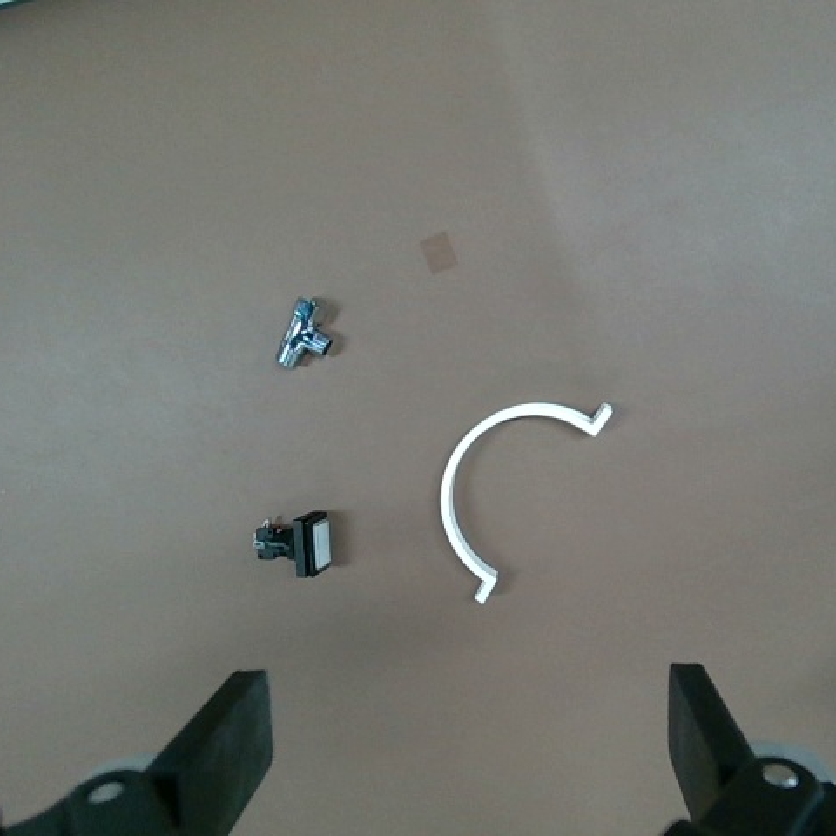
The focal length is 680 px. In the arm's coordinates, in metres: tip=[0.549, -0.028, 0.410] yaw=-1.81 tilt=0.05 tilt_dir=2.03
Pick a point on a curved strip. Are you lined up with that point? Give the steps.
Curved strip: at (528, 410)
Going straight down, the gripper lands at: (522, 440)
Error right in the image ≈ 0.006 m
Error up in the image ≈ 0.026 m
Image right, in the arm's axes = (cos(yaw), sin(yaw)) = (cos(-1.81), sin(-1.81)) = (-0.237, -0.972)
Image up, in the arm's axes = (-sin(yaw), cos(yaw)) = (0.972, -0.237)
Move = error right * image right + error up * image up = 0.006 * (-0.237, -0.972) + 0.026 * (0.972, -0.237) = (0.024, -0.012) m
New position = tip + move = (0.549, -0.028) + (0.024, -0.012) = (0.573, -0.040) m
Length of the move = sqrt(0.024^2 + (-0.012)^2) = 0.027 m
Lined up (within 0.02 m)? 0.027 >= 0.02, so no
